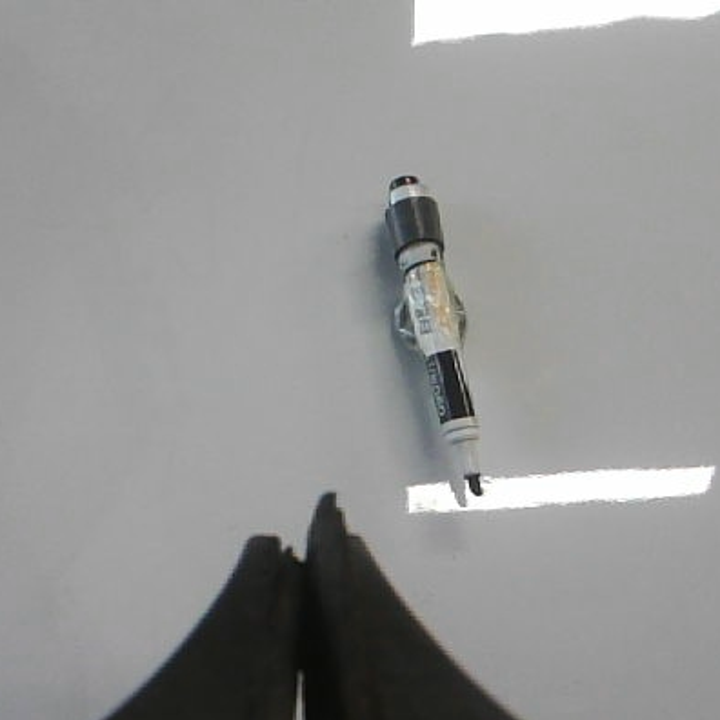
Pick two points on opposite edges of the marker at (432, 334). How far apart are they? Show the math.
Real size ≈ 11.2 cm
Endpoints: (412, 177), (446, 440)
Apparent size = sqrt((446 - 412)^2 + (440 - 177)^2) = 265 px
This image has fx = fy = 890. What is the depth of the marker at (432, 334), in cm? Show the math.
Depth = focal length * real size / apparent size = 890 * 11.2 / 265 = 37.6 cm
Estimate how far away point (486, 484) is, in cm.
37.1
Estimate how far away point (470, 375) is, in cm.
38.1
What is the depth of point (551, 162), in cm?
39.8
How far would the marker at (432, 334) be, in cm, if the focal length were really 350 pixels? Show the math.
Depth = focal length * real size / apparent size = 350 * 11.2 / 265 = 14.8 cm
